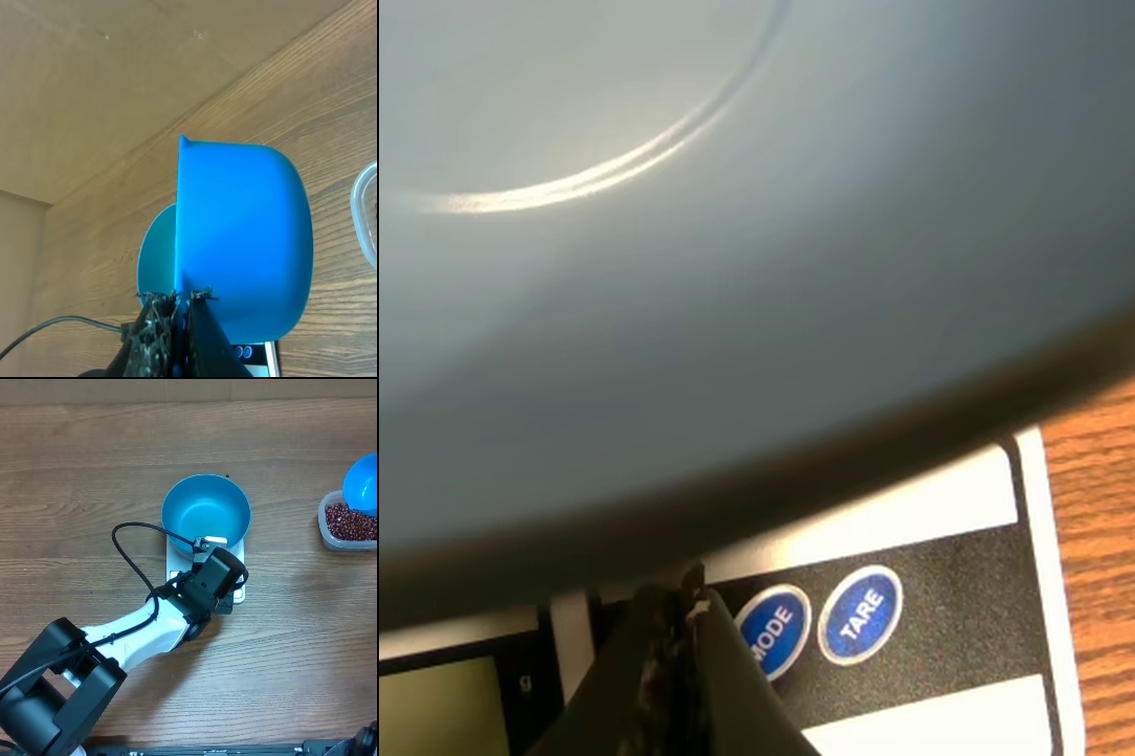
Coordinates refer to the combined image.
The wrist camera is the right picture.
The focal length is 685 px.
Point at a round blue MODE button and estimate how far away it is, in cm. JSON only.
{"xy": [773, 627], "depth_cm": 9.9}
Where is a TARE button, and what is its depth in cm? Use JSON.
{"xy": [861, 611], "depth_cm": 10.1}
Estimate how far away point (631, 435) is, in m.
0.101
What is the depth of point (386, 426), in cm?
9.5
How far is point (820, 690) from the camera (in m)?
0.100
